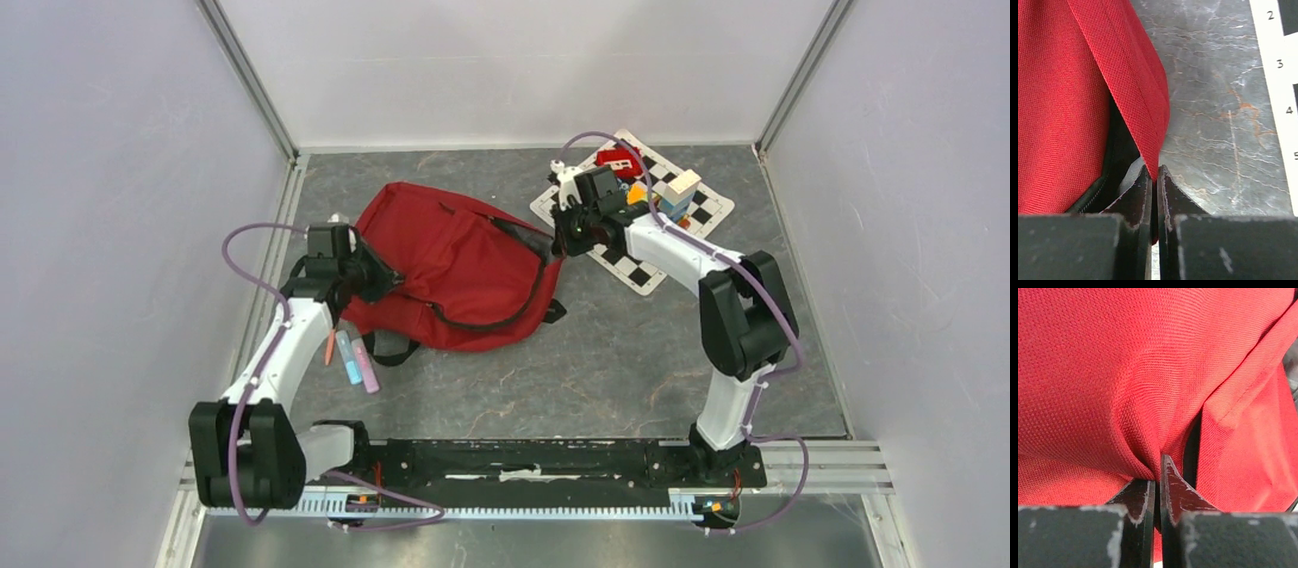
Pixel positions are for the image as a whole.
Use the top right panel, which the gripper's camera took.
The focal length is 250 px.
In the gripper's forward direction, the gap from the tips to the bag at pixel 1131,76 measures 2.6 cm.
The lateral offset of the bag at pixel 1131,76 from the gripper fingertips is 1.2 cm to the left.
